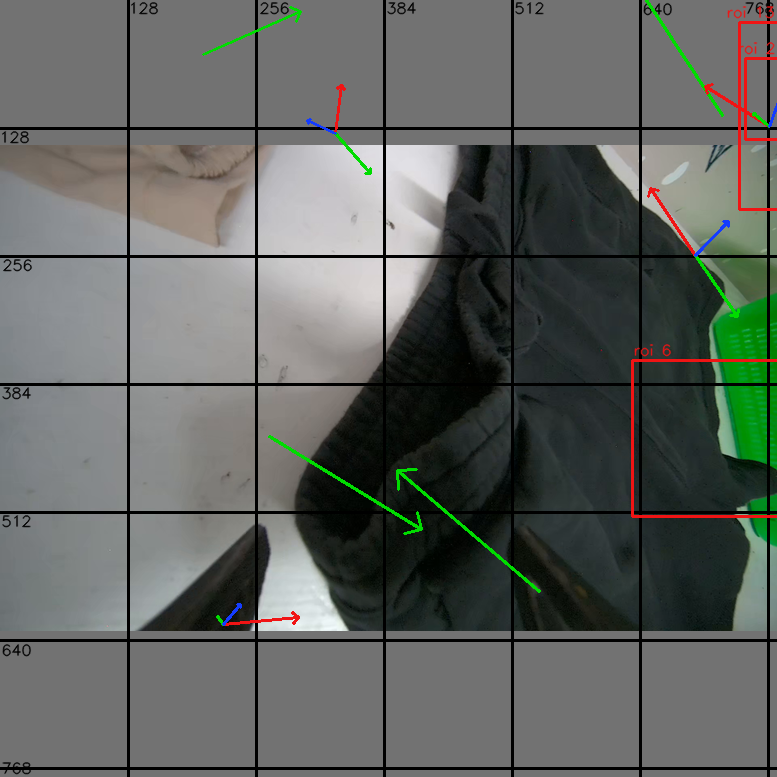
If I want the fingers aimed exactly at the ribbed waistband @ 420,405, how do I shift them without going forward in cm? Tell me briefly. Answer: Roughly 1.9 cm to the right and 1.3 cm up.
